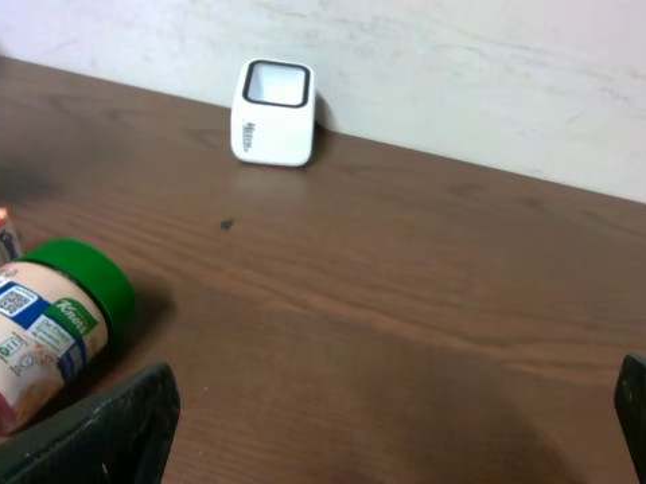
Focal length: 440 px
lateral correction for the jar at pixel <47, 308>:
left
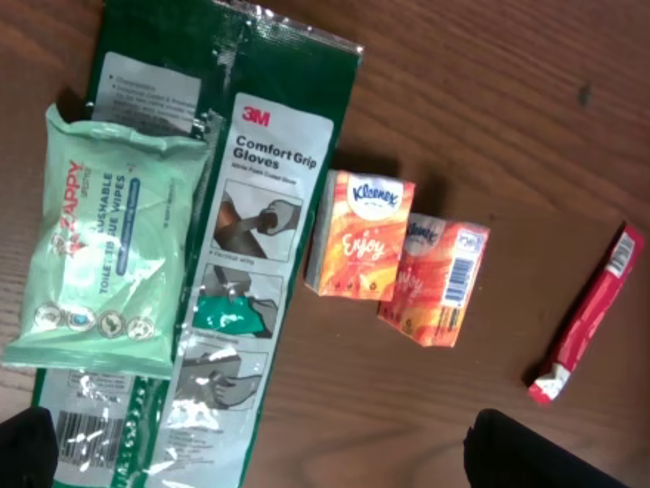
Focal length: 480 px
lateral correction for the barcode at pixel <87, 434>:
left
